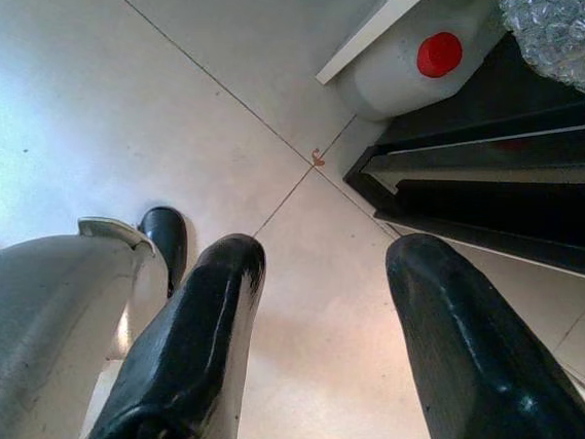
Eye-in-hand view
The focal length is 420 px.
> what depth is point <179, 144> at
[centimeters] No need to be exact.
62
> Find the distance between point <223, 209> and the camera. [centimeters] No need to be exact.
64
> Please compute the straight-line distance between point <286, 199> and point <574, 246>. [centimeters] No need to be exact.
41
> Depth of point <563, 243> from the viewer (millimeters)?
319
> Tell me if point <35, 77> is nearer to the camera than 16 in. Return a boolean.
False
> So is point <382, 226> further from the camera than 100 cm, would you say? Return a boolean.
False
